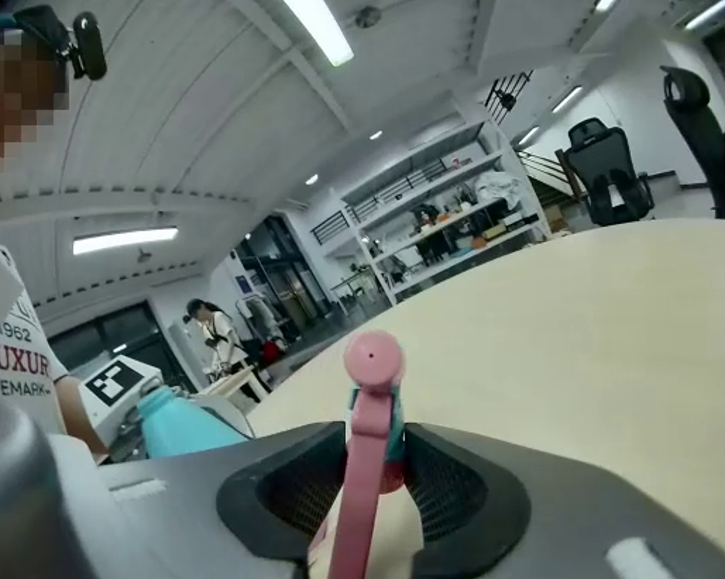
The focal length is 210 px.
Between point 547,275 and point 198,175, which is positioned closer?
point 547,275

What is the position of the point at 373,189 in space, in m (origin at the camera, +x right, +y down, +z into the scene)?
(0.125, -1.283, 2.641)

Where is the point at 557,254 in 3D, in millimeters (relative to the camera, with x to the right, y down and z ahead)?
(432, -93, 373)

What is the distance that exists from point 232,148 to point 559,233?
11.961 feet

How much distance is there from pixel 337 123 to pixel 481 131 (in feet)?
6.030

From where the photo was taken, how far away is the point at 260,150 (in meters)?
2.318

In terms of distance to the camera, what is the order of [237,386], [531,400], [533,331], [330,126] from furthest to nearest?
1. [330,126]
2. [237,386]
3. [533,331]
4. [531,400]

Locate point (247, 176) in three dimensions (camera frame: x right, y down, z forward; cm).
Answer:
(-156.4, -156.8, 263.0)

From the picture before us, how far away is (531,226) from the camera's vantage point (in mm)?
1919

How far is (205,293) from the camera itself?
12.439 ft

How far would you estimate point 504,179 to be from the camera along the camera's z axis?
1902 mm

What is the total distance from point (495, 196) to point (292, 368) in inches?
149.35

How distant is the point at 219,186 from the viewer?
245.5 centimetres

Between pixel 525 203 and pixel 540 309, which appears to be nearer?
pixel 540 309

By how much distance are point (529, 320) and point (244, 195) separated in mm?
3692

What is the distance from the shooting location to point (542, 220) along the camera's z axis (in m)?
1.857

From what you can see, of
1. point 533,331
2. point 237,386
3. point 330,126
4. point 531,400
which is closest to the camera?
point 531,400

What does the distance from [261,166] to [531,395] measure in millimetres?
3410

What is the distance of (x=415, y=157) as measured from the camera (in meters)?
2.241

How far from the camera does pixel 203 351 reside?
9.385ft

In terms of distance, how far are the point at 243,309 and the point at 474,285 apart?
4.639m

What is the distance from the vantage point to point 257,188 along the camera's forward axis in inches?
117.88
